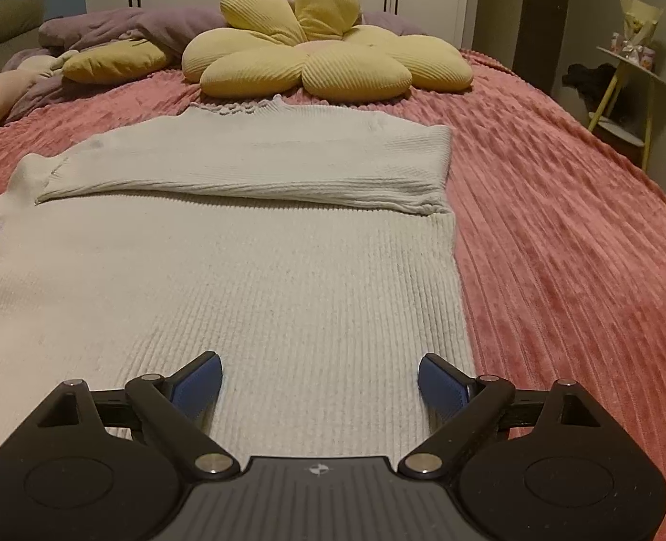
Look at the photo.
How far does the camera sit from point column 268, row 310, in millimeters? Answer in a sentence. -> Measured from the camera, point column 268, row 310 is 170mm away.
Distance, point column 550, row 238 to point column 186, row 50, in millimeters? Answer in a sentence. -> Going straight from point column 550, row 238 to point column 186, row 50 covers 668mm.
Find the distance between point column 389, row 70 and the camera. Give it in millimeters. Answer in a sentence. -> Point column 389, row 70 appears at a camera distance of 421mm.
How far back from the lens is point column 186, row 50, in millimeters? Answer in a sentence. -> Looking through the camera, point column 186, row 50 is about 542mm away.
